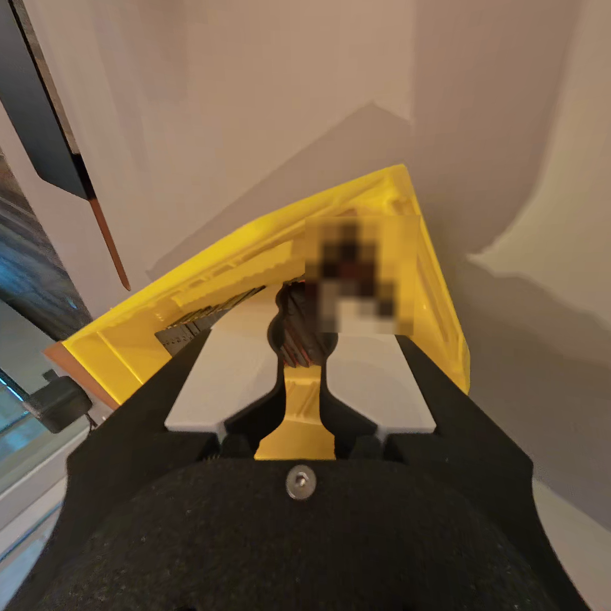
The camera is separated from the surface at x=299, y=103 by 5.2 inches.
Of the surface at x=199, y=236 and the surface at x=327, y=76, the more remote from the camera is the surface at x=199, y=236.
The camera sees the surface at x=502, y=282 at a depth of 5.1 inches.
